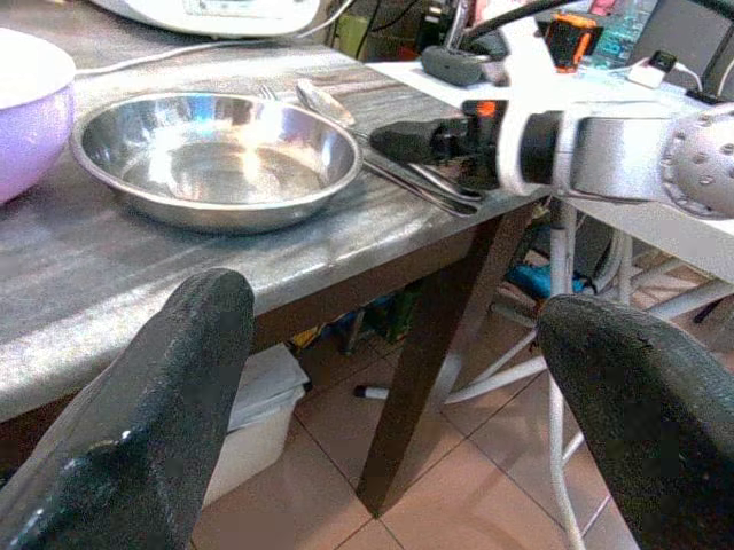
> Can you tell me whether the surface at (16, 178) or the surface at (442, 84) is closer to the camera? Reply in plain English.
Of the surface at (16, 178) and the surface at (442, 84), nearest the camera position is the surface at (16, 178).
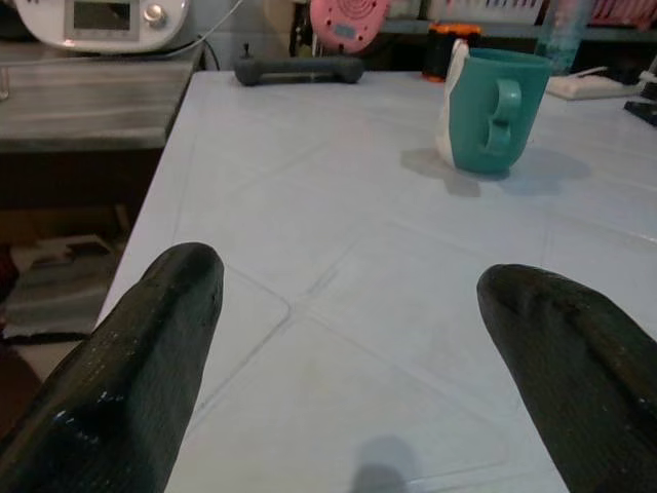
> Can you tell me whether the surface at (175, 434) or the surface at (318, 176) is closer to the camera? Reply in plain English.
Of the surface at (175, 434) and the surface at (318, 176), nearest the camera position is the surface at (175, 434).
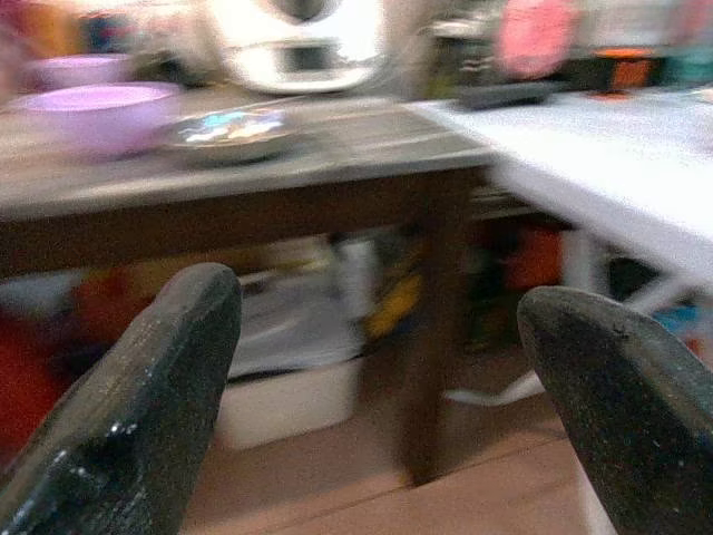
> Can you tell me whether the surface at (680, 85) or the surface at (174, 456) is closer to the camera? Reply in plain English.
Of the surface at (680, 85) and the surface at (174, 456), nearest the camera position is the surface at (174, 456).
